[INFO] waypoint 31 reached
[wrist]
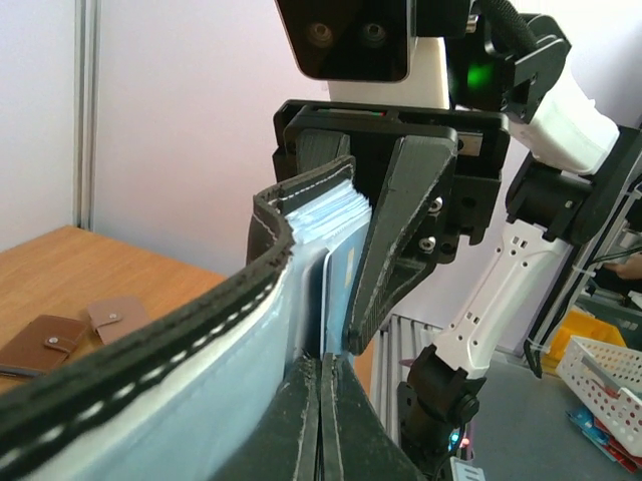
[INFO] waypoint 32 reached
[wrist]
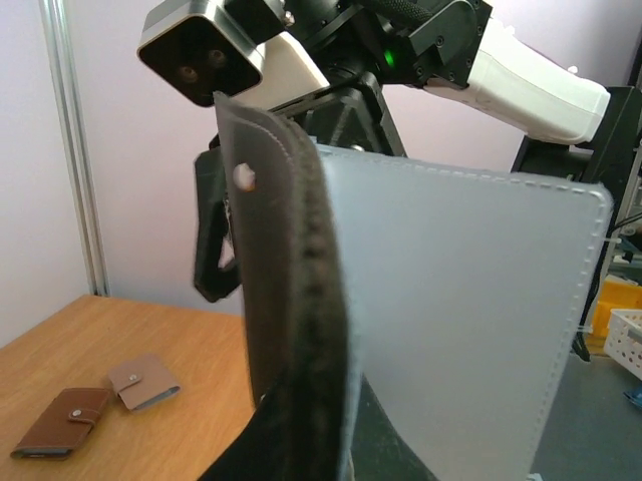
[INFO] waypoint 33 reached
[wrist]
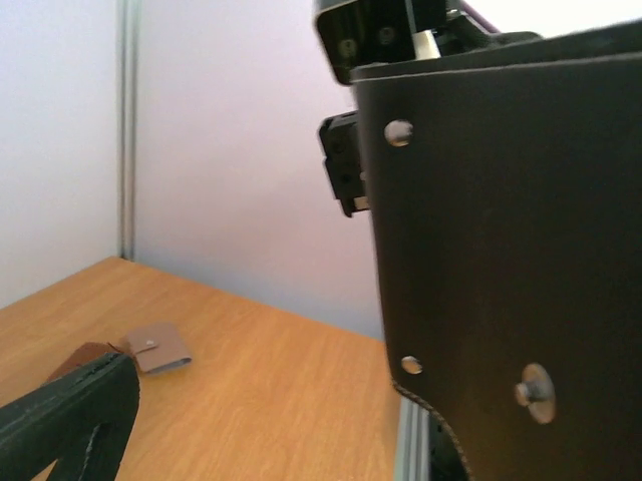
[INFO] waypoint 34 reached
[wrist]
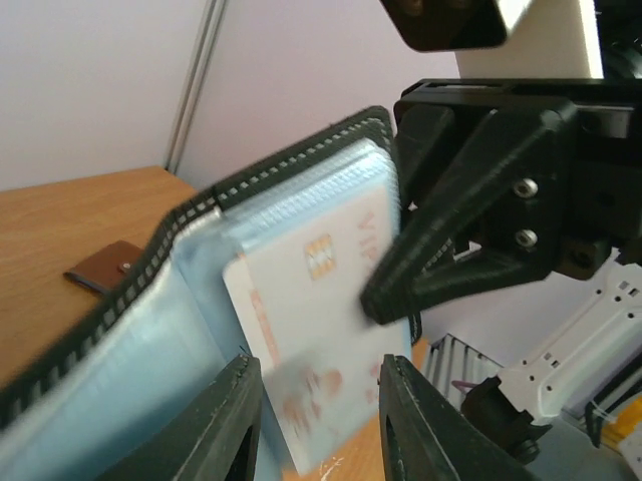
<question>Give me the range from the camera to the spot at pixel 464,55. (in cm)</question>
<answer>Roughly 16.2 cm.</answer>
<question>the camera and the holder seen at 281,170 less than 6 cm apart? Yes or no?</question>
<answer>No.</answer>
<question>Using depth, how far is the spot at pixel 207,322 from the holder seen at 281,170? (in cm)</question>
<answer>Roughly 4.2 cm.</answer>
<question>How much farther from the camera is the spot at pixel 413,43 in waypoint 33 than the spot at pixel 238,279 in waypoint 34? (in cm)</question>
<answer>8.8 cm.</answer>
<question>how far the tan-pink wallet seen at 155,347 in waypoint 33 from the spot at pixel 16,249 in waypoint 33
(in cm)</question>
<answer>Roughly 31.3 cm.</answer>
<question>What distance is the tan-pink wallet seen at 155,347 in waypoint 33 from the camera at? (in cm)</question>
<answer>Roughly 63.4 cm.</answer>
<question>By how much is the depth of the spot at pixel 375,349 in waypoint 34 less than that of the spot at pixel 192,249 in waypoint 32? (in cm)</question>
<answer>70.4 cm.</answer>
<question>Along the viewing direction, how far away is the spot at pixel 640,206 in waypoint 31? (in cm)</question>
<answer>Roughly 66.6 cm.</answer>
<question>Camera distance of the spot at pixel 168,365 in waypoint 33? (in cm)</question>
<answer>Roughly 61.1 cm.</answer>
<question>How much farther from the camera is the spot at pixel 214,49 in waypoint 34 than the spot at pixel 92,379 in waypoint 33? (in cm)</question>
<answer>72.6 cm.</answer>
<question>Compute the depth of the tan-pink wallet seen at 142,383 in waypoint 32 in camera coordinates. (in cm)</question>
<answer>Roughly 59.3 cm.</answer>
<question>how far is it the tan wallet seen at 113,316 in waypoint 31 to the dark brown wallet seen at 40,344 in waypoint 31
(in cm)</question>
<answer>Roughly 10.2 cm.</answer>
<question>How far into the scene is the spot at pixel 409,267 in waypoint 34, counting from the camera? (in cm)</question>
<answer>Roughly 12.2 cm.</answer>
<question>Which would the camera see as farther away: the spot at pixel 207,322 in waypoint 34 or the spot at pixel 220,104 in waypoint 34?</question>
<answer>The spot at pixel 220,104 in waypoint 34.</answer>
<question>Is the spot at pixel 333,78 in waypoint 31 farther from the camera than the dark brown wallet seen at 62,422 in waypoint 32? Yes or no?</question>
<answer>No.</answer>
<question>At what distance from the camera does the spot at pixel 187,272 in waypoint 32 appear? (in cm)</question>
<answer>Roughly 85.7 cm.</answer>
